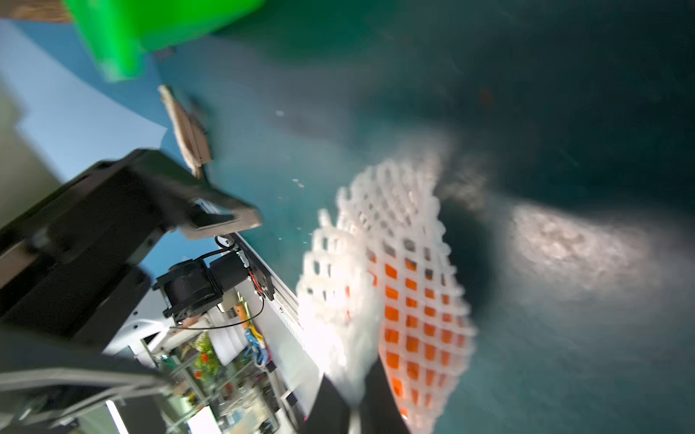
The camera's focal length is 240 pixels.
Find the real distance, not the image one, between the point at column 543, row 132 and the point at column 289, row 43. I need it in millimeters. Straight line: 161 millimeters.
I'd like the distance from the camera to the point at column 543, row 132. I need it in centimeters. 8.9 centimeters from the camera.
